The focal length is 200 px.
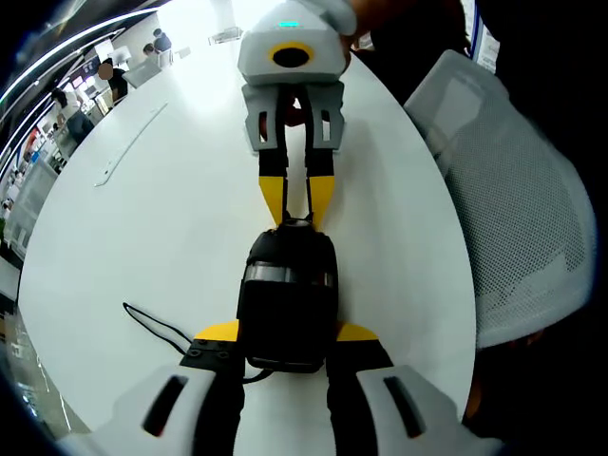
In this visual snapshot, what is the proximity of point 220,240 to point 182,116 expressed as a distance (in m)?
0.33

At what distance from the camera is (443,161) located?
0.27 meters

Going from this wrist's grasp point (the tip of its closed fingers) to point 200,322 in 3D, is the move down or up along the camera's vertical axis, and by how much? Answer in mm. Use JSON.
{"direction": "down", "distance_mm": 21}

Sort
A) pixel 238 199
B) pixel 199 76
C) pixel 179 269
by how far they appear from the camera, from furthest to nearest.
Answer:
1. pixel 199 76
2. pixel 238 199
3. pixel 179 269

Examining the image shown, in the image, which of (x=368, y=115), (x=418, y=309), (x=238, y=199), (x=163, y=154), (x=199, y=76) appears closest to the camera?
(x=418, y=309)

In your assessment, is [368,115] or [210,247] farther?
[368,115]

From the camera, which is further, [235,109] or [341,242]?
[235,109]

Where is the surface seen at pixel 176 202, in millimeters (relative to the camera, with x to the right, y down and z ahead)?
(-143, -34, 210)

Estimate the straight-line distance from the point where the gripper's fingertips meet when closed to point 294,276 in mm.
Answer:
49

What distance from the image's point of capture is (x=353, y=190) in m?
0.21

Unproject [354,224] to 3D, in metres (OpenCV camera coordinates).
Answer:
(0.058, -0.006, 0.190)

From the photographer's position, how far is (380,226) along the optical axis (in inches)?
7.42

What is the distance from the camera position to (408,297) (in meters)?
0.15

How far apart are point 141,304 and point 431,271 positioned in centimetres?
29.7

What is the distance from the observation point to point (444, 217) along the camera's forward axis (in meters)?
0.19

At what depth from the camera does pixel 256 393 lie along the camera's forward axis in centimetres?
11.9

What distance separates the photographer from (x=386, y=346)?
0.14 meters

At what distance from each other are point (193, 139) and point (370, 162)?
271 mm

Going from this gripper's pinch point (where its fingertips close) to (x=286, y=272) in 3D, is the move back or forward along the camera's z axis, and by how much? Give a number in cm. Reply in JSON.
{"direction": "back", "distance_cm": 2.9}

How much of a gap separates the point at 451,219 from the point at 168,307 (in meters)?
0.33

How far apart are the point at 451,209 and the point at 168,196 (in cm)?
36.0

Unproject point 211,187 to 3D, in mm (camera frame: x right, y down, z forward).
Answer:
(-98, -51, 218)

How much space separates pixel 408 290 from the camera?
0.16 metres

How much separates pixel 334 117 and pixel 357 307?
6.28 inches

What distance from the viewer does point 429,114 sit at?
280 millimetres

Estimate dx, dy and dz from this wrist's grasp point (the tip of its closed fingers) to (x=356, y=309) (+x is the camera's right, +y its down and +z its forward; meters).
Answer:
(0.048, 0.006, 0.037)

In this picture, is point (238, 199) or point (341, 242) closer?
point (341, 242)
